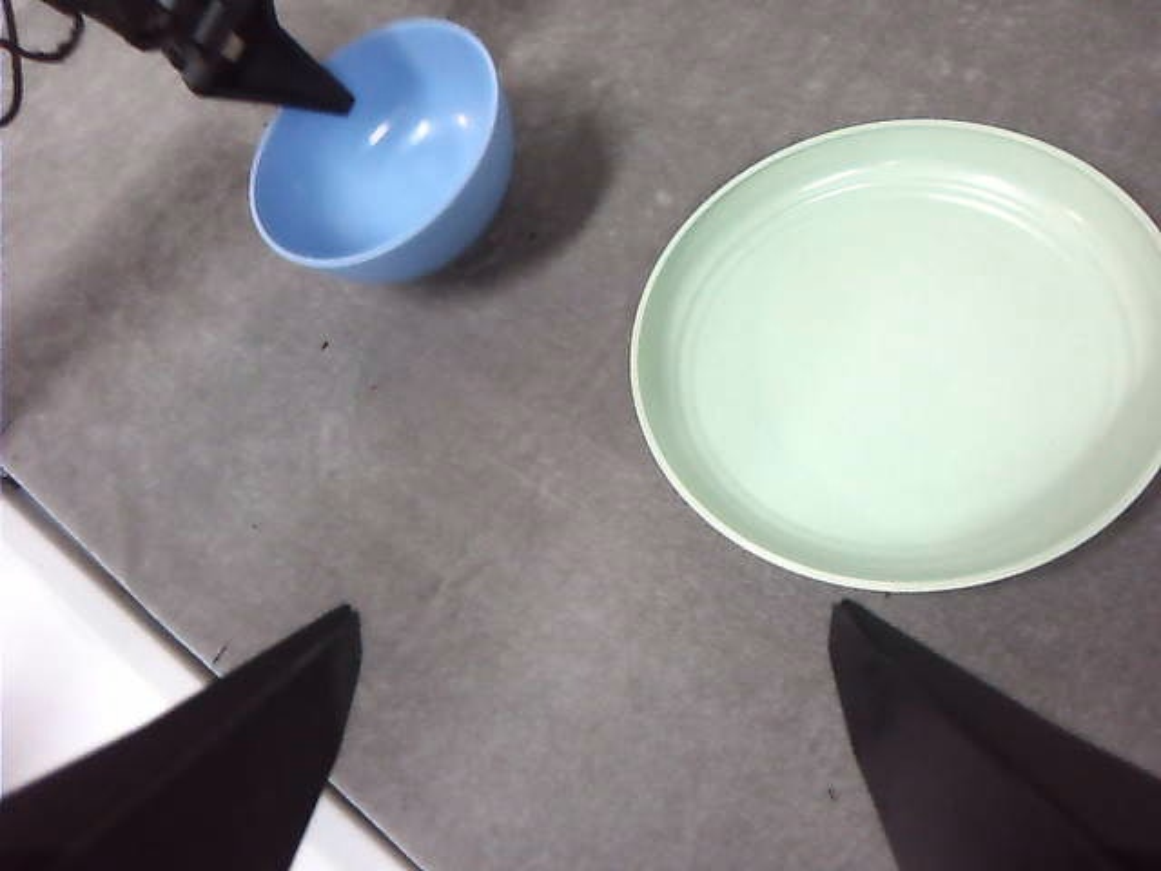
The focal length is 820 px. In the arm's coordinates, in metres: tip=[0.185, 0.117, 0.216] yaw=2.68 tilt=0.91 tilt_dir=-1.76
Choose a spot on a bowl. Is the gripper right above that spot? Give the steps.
Bowl: pixel (381, 156)
Spot straight below the gripper: (777, 768)
Offset right in the image ≈ -0.172 m
Offset up in the image ≈ 0.304 m
Image right, in the arm's axes = (cos(yaw), sin(yaw)) = (cos(2.68), sin(2.68)) = (-0.895, 0.445)
Image up, in the arm's axes = (-sin(yaw), cos(yaw)) = (-0.445, -0.895)
Move = offset right · image right + offset up · image up = -0.172 · (-0.895, 0.445) + 0.304 · (-0.445, -0.895) = (0.019, -0.349) m
Goal = tip + move = (0.185, 0.117) + (0.019, -0.349) = (0.204, -0.232) m
Distance to move = √(0.019² + (-0.349)²) = 0.350 m
Lined up (within 0.02 m)? 0.350 ≥ 0.02, so no
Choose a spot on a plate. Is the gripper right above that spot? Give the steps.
Plate: pixel (907, 345)
Spot straight below the gripper: (777, 768)
Offset right in the image ≈ 0.068 m
Offset up in the image ≈ 0.155 m
Image right, in the arm's axes = (cos(yaw), sin(yaw)) = (cos(2.68), sin(2.68)) = (-0.895, 0.445)
Image up, in the arm's axes = (-sin(yaw), cos(yaw)) = (-0.445, -0.895)
Move = offset right · image right + offset up · image up = 0.068 · (-0.895, 0.445) + 0.155 · (-0.445, -0.895) = (-0.130, -0.108) m
Goal = tip + move = (0.185, 0.117) + (-0.130, -0.108) = (0.055, 0.009) m
Distance to move = √((-0.130)² + (-0.108)²) = 0.169 m
Lined up (within 0.02 m)? 0.169 ≥ 0.02, so no
